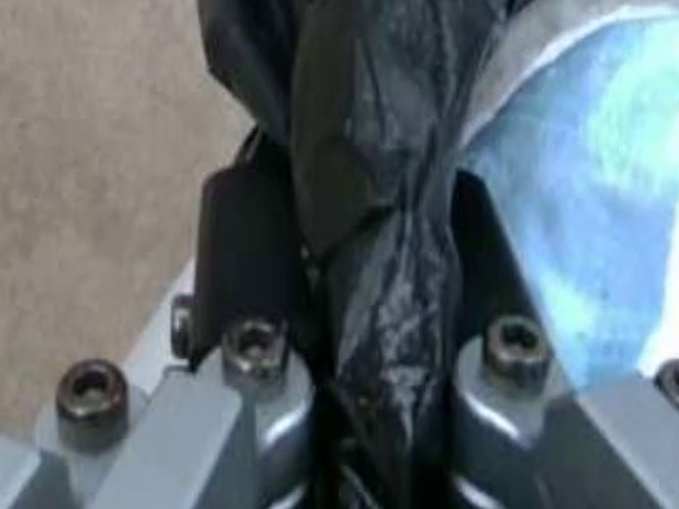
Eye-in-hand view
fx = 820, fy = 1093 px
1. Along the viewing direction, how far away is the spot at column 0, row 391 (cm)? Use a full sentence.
The camera depth at the spot at column 0, row 391 is 50.5 cm.
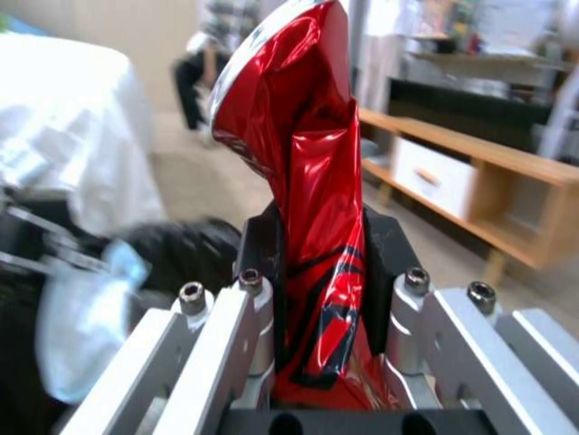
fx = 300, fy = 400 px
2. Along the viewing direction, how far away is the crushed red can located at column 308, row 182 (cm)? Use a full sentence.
The camera depth at the crushed red can located at column 308, row 182 is 10.2 cm.
